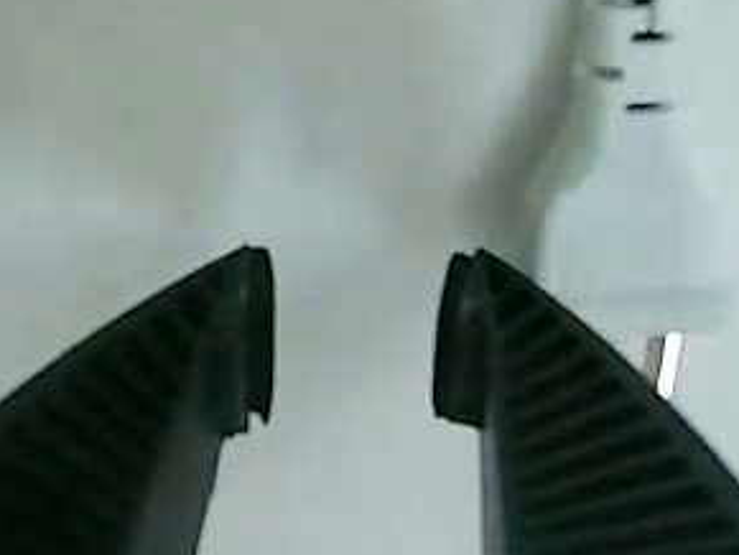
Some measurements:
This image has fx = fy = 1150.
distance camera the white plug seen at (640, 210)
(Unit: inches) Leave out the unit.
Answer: 5.0
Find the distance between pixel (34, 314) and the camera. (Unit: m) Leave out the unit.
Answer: 0.137
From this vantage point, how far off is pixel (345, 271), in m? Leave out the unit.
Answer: 0.132
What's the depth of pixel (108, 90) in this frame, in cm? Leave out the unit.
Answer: 12.0
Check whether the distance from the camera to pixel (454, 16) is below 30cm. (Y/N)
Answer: Y.
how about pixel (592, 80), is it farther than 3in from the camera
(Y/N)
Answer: Y.
